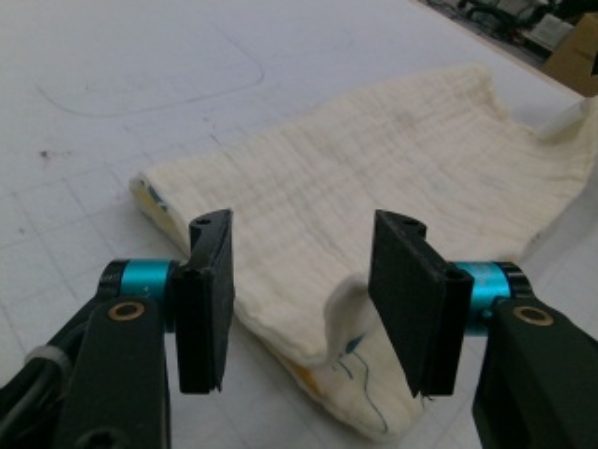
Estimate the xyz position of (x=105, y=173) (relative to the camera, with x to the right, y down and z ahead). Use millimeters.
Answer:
(-87, -23, 176)

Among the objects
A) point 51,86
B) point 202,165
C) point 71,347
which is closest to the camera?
point 71,347

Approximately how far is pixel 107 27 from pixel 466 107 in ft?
0.88

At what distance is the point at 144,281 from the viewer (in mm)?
75

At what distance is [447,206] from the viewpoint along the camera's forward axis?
0.24 m

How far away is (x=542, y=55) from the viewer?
3.01m

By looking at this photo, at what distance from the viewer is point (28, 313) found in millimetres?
125

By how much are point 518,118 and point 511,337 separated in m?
0.36

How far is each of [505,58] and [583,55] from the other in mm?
2753

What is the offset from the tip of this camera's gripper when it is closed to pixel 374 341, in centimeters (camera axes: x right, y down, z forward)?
(2.7, 3.3, 3.1)

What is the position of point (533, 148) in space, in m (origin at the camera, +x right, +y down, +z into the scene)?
(0.174, -0.056, 0.317)

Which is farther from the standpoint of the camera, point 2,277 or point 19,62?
point 19,62

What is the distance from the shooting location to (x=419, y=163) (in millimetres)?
258

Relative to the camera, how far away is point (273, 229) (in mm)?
178

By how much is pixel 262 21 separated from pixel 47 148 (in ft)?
0.76

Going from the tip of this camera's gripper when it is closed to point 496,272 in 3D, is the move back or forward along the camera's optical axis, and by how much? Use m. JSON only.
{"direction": "back", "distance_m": 0.032}

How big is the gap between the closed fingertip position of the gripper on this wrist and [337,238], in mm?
79

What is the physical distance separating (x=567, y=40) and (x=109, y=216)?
3.27 metres

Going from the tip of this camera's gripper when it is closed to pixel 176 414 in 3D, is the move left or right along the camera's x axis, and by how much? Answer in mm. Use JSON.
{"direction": "left", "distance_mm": 37}

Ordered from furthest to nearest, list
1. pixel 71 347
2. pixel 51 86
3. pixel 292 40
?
pixel 292 40 → pixel 51 86 → pixel 71 347

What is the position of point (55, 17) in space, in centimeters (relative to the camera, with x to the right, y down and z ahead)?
(-15.7, -13.4, 24.8)

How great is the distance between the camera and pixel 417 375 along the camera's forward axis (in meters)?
0.08

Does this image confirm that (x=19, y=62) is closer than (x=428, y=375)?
No

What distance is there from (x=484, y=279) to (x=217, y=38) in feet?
0.92

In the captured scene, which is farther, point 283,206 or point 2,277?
point 283,206

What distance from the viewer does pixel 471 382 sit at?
16.6cm

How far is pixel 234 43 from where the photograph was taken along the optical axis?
0.30 m
